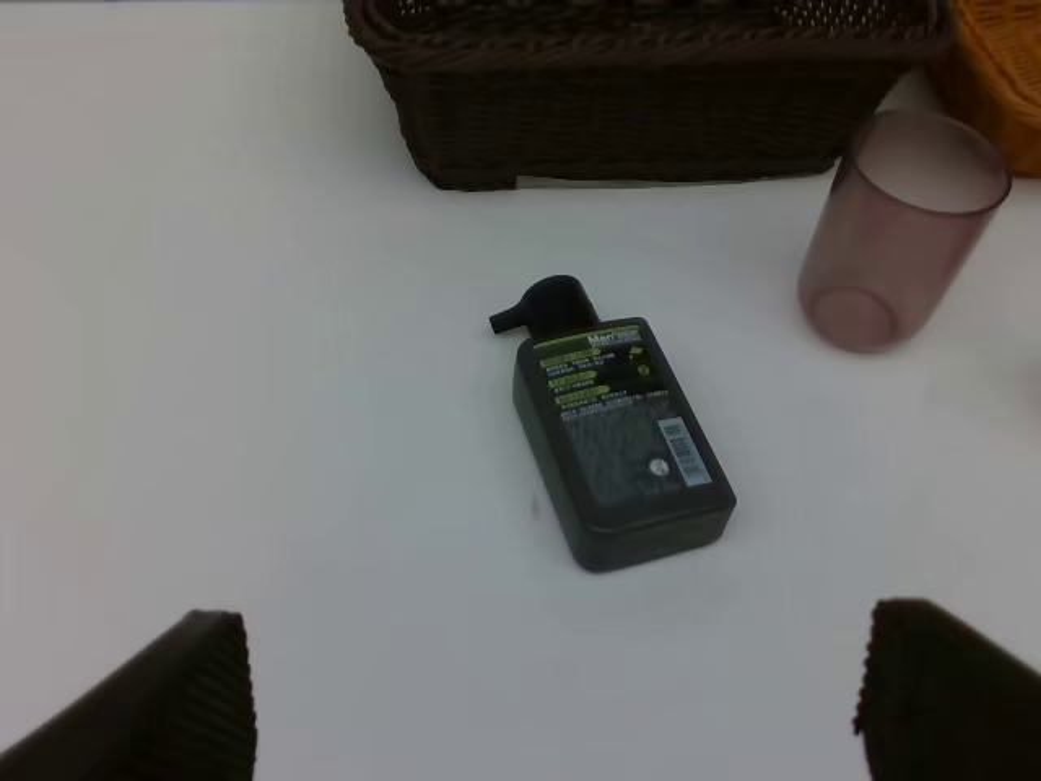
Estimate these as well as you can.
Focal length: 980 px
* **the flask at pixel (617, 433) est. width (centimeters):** 6.8
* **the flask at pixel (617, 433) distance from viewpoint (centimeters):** 39.7
